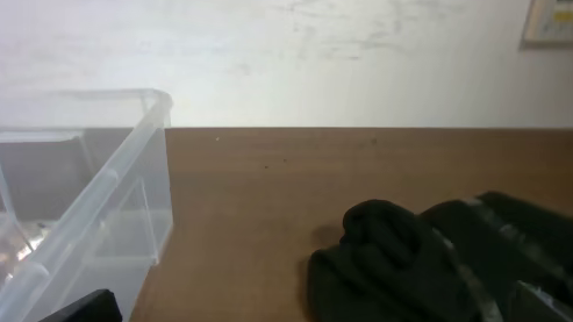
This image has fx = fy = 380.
Q1. How far does the spot at pixel <61, 22> lie from the point of view of this shot in mm? A rough figure will do. Number only.
A1. 567

Q2. Which is further off, the spot at pixel <124, 167> or the white wall panel at <395, 57>?
A2. white wall panel at <395, 57>

Q3. depth of the spot at pixel <405, 54>
(in mm) A rough figure will do. Number only.
A3. 569

Q4. For this image, is the camera closer to the spot at pixel <482, 94> or not, when compared with the spot at pixel <212, 284>?
A4. No

Q5. If I drew a straight line from the white wall panel at <395, 57> to the spot at pixel <61, 22>, how long would it be in mm? A rough figure will do. Number only.
A5. 500

Q6. How much more distant from the viewpoint is the spot at pixel <329, 122> than the spot at pixel <531, 316> in mm? A rough figure will do. Number only.
A6. 547

